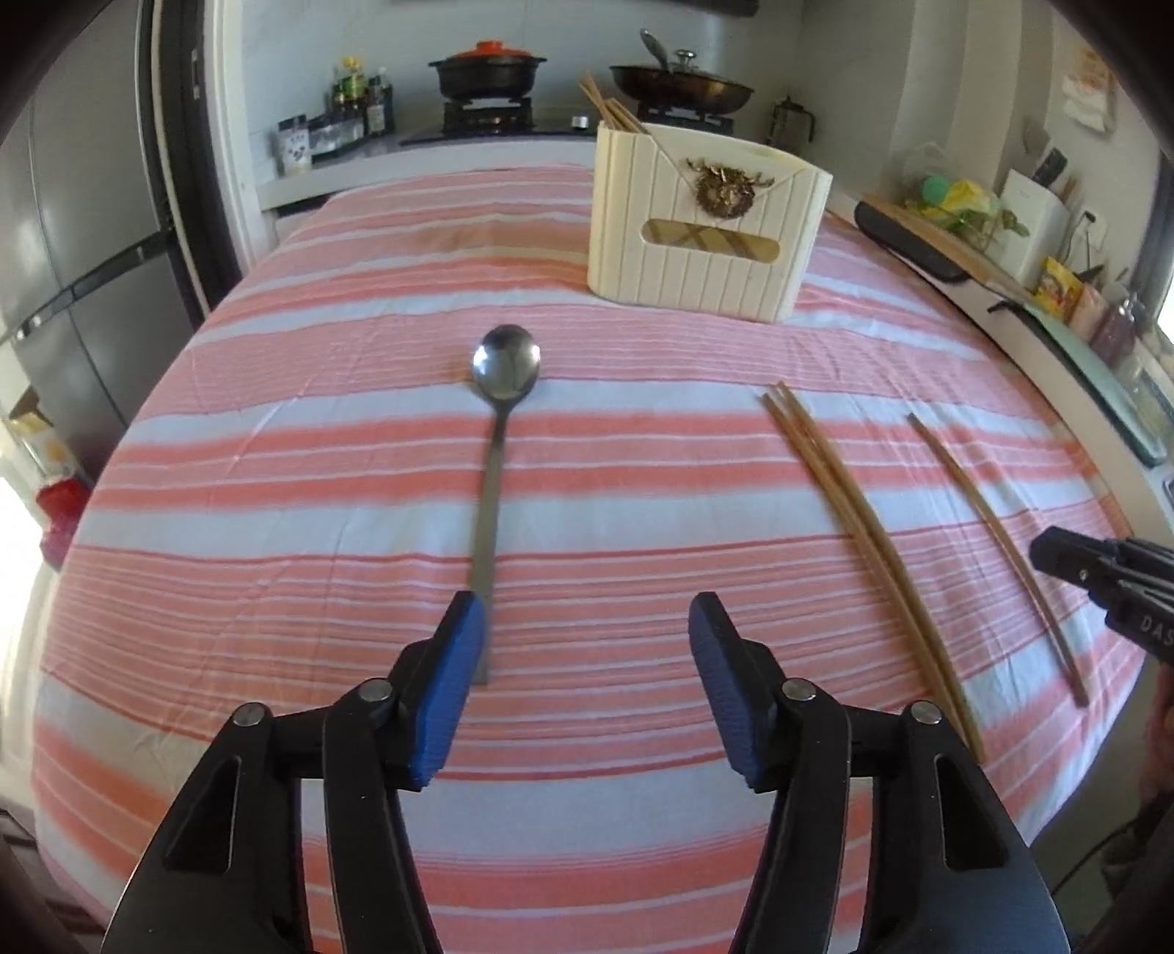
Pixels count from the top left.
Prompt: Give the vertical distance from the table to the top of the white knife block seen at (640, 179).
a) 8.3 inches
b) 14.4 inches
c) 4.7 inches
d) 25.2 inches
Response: c

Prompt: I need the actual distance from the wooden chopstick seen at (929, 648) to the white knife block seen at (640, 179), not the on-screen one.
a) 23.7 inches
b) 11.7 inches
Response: b

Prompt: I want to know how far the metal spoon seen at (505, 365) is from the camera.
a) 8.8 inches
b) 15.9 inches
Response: a

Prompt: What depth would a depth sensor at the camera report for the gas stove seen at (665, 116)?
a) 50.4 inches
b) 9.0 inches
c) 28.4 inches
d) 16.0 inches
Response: c

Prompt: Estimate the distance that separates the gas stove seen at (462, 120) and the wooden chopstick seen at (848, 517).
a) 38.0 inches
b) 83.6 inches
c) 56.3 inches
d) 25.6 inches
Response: a

